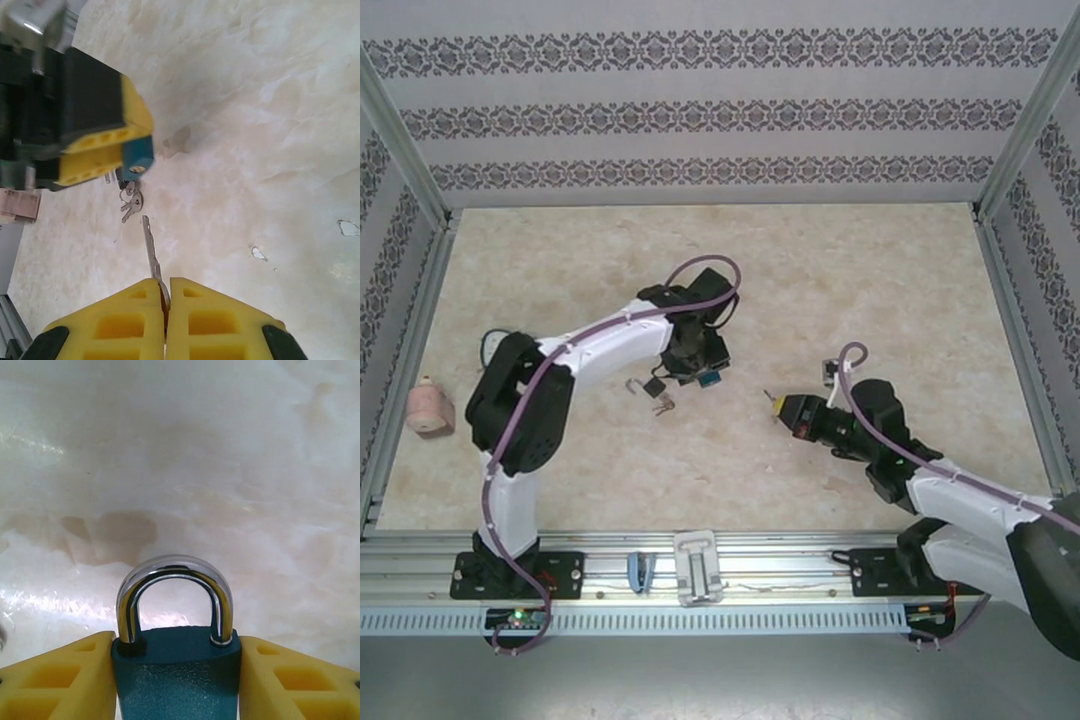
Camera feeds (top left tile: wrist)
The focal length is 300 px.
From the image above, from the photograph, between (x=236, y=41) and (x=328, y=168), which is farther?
(x=236, y=41)

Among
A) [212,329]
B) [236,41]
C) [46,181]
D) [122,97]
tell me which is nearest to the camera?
[212,329]

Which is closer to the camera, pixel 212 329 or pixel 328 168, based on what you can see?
pixel 212 329

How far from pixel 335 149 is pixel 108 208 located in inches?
9.86

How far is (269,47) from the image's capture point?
21.1cm

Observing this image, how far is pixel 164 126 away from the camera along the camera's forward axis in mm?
290

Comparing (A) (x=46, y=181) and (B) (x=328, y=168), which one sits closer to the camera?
(B) (x=328, y=168)

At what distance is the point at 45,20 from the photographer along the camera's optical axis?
192 millimetres

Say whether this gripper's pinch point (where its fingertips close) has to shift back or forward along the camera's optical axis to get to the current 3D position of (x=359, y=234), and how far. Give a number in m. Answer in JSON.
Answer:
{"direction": "forward", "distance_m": 0.047}

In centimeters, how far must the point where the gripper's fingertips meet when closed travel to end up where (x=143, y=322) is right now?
2.7

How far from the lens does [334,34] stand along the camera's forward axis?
175 millimetres

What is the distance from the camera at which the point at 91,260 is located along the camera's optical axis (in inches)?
13.41

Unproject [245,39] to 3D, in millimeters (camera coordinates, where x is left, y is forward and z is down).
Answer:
(-51, 232, -109)

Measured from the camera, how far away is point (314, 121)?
171 millimetres

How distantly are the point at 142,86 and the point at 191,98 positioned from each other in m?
0.107

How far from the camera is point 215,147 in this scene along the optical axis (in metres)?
0.227

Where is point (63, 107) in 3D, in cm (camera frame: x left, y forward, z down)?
(6.2, 15.2, -3.9)

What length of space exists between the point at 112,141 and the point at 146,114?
1.19 inches

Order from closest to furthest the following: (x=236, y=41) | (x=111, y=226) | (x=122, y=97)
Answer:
(x=122, y=97)
(x=236, y=41)
(x=111, y=226)

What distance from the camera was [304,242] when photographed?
0.516 ft

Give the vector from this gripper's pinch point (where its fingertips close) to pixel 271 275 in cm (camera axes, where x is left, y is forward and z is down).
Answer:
(-5.6, 7.3, 1.7)

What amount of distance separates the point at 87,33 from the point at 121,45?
24.8 cm

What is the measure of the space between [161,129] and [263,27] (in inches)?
4.91

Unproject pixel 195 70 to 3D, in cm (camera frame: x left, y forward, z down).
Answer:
(-1.4, 27.4, -10.1)

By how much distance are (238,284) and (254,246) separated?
0.082 ft

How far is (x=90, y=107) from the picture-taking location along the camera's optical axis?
0.518 ft

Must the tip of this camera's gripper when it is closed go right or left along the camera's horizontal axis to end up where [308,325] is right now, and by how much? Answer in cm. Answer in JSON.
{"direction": "right", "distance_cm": 6.8}
